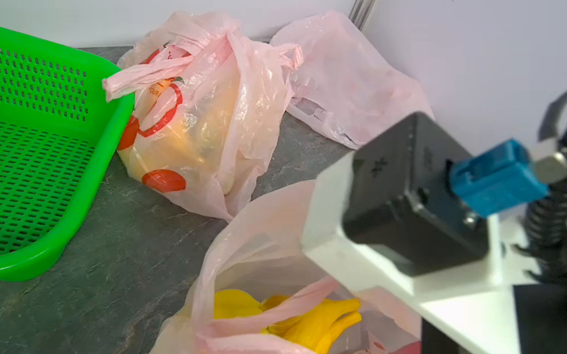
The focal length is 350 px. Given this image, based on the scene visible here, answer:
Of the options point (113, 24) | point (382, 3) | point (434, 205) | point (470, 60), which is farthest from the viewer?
point (382, 3)

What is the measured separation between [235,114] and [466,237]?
32.7 cm

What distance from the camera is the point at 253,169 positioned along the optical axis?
438mm

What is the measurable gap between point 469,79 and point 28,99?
0.72 metres

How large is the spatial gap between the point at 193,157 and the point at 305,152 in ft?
0.72

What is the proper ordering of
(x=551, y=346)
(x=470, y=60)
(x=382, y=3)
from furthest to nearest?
(x=382, y=3) > (x=470, y=60) > (x=551, y=346)

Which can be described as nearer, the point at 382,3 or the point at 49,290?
the point at 49,290

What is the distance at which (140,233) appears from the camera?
42.3cm

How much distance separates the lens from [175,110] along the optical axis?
40.7cm

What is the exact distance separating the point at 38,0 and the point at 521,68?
780mm

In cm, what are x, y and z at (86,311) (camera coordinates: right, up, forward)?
(-19.7, -12.7, 36.1)

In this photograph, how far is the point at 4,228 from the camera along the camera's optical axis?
38.0 centimetres

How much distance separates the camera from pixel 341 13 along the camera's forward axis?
30.38 inches

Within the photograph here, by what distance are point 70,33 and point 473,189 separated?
661 mm

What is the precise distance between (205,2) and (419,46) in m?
0.45

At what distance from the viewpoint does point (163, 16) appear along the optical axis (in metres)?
0.63

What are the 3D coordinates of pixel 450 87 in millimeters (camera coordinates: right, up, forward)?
(349, 173, 712)

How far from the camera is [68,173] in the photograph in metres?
0.44

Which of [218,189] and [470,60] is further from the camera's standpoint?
[470,60]

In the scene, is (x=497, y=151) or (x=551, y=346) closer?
(x=497, y=151)

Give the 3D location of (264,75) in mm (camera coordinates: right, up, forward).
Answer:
(-21, 115, 428)

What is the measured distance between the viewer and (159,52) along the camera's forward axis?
425 millimetres

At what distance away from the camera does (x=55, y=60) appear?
1.375ft
